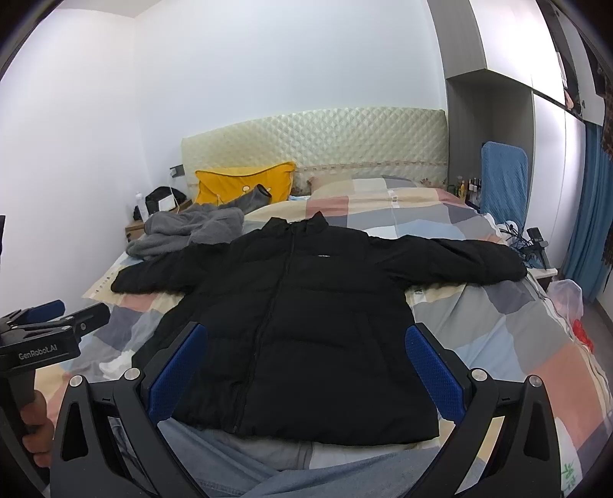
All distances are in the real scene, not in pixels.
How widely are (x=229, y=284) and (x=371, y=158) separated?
1059 millimetres

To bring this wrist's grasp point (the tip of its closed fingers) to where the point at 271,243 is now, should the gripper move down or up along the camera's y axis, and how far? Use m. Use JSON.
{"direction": "up", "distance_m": 0.071}

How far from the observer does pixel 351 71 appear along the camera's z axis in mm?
1038

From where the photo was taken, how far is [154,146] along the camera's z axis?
1380mm

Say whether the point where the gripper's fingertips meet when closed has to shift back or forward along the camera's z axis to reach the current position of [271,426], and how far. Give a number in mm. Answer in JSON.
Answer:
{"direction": "forward", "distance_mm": 104}

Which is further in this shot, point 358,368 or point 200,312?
point 200,312

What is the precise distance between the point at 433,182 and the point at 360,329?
3.988 ft

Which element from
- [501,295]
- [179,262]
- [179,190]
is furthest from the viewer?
[179,190]

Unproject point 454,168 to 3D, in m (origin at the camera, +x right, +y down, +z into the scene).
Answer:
(0.936, -0.535, 1.163)

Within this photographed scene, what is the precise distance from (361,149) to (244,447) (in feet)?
4.43

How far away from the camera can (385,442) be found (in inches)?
8.38

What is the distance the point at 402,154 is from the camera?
1.17 metres

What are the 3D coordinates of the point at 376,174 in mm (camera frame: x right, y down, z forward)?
(419, -461, 1249)

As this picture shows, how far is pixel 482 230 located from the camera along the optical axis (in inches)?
26.26

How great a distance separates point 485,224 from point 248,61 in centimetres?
153.9

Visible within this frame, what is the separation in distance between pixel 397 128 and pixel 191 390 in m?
1.42

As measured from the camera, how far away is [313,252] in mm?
639

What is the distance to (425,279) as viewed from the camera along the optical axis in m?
0.49

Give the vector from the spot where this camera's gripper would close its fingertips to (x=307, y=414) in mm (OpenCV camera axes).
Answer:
(4, 164, 118)

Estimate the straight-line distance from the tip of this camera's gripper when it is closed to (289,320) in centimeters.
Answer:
28.3

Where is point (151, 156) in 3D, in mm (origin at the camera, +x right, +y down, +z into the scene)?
(-1162, -760, 1421)

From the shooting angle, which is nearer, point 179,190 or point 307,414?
point 307,414

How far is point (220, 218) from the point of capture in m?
0.86

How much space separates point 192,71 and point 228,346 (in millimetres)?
1699

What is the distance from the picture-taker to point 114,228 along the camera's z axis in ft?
3.98

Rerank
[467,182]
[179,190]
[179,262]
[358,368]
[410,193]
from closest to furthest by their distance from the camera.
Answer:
[358,368] < [179,262] < [410,193] < [467,182] < [179,190]

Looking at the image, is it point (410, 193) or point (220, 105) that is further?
point (220, 105)
